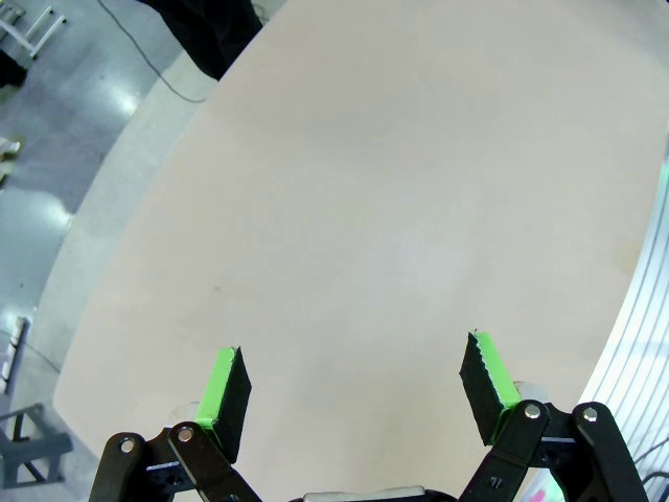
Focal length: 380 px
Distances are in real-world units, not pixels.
What is the direct line distance between pixel (x=340, y=278) and pixel (x=218, y=279)?
=> Around 14.6 centimeters
how far away is pixel (x=374, y=38) from the camera in this shot
=> Around 46.5 centimeters
How far is pixel (x=117, y=355) from me, looking through this camera?
=> Around 44.4 centimeters
depth of pixel (x=37, y=135)
=> Around 183.1 centimeters
Check: pixel (x=435, y=107) nearer than 22 centimeters to camera? True or false?
=> False
